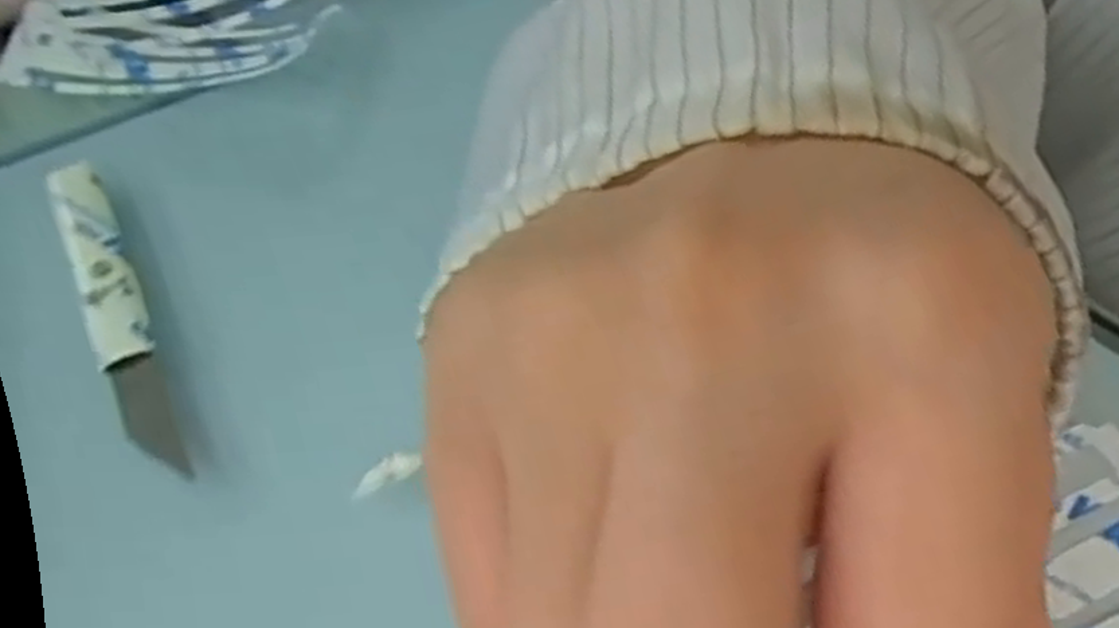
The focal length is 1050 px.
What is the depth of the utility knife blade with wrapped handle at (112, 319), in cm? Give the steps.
Edges: (71, 164), (158, 459)
Real span ≈ 6.8 cm
Span in the image = √((158 − 71)² + (459 − 164)²) = 308 px
Depth = focal length × real span / span in the image = 1050 × 6.8 / 308 = 23.2 cm
